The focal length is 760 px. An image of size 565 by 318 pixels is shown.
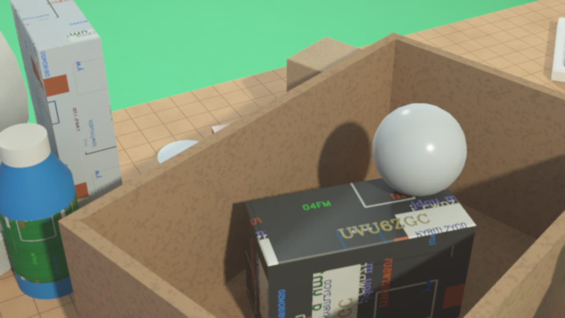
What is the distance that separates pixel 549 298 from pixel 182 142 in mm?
337

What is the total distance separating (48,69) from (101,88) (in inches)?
1.47

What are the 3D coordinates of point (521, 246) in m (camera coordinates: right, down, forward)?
(0.174, 0.063, 0.555)

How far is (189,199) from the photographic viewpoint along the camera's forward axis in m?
0.458

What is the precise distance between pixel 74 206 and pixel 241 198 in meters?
0.109

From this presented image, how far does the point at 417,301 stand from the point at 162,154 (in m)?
0.257

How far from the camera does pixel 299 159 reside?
0.534 metres

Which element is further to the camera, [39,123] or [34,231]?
[39,123]

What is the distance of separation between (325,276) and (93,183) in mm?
186

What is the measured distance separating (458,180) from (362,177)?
0.248ft

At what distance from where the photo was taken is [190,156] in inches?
17.48

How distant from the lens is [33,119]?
7.201 ft

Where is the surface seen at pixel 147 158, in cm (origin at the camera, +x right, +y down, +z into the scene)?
(-11.5, -0.1, 65.2)

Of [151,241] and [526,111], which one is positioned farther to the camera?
[526,111]

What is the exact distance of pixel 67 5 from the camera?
1.687 feet

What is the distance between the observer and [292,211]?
18.24 inches

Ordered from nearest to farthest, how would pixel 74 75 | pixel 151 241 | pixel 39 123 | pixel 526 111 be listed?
pixel 151 241 → pixel 74 75 → pixel 526 111 → pixel 39 123

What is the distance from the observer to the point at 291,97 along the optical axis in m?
0.499

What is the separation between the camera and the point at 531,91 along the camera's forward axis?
510 millimetres

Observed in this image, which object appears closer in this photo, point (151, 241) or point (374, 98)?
point (151, 241)

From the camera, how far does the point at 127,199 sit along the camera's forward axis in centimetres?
41.7

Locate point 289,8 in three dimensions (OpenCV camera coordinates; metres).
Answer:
(0.025, -0.557, 2.826)

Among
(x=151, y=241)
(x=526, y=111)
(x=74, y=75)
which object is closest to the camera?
(x=151, y=241)
